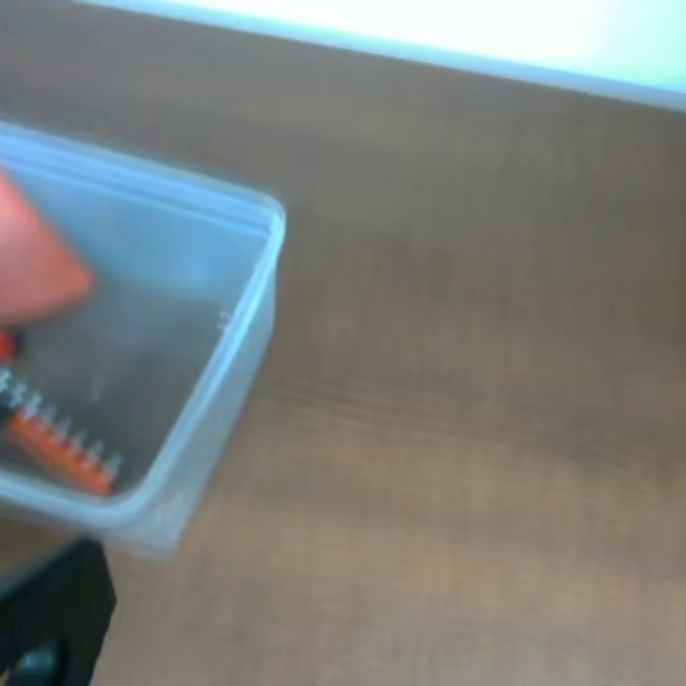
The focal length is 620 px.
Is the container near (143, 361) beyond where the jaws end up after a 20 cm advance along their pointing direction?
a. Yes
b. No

a.

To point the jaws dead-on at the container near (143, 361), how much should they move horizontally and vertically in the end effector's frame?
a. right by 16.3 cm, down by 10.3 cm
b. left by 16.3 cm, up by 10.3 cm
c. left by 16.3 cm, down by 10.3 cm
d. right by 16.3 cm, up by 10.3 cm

c.

